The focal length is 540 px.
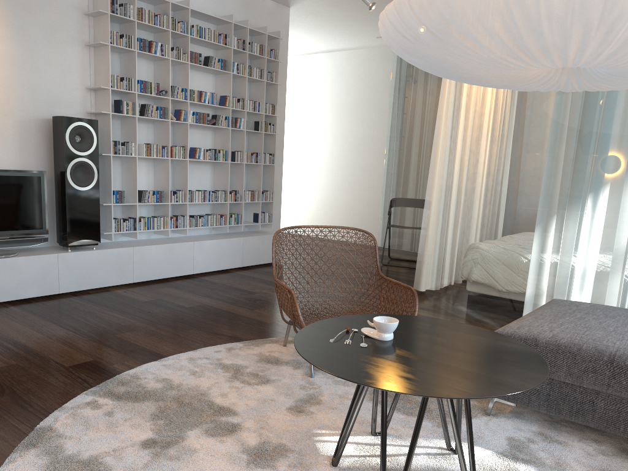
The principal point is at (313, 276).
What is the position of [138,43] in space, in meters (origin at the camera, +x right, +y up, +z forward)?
(-1.43, 1.90, 4.43)

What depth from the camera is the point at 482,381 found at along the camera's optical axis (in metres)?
1.59

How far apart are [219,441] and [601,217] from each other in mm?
2447

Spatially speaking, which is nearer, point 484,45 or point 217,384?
point 484,45

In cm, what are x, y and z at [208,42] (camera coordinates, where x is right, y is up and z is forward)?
(-98, 215, 500)

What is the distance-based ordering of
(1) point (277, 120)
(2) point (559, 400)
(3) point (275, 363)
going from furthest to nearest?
(1) point (277, 120)
(3) point (275, 363)
(2) point (559, 400)

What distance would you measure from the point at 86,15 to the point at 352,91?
4.33 m

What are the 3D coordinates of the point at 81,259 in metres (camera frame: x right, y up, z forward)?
(-1.80, 0.13, 4.19)

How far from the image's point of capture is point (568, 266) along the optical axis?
323 cm

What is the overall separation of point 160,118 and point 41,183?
1197mm

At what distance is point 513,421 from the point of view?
2396mm

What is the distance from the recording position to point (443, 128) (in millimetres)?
3618

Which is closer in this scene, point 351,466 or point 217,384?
point 351,466

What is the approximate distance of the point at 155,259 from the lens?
4.73 metres

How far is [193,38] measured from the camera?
16.0ft

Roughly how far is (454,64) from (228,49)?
3.74 meters

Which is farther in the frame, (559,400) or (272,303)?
(272,303)

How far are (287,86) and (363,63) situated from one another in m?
1.42

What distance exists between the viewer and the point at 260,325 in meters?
3.66

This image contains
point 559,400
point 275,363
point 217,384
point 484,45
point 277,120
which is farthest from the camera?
point 277,120

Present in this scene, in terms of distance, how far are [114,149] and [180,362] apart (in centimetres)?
235

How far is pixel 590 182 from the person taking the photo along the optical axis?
10.2ft

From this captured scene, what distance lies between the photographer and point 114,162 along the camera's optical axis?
184 inches
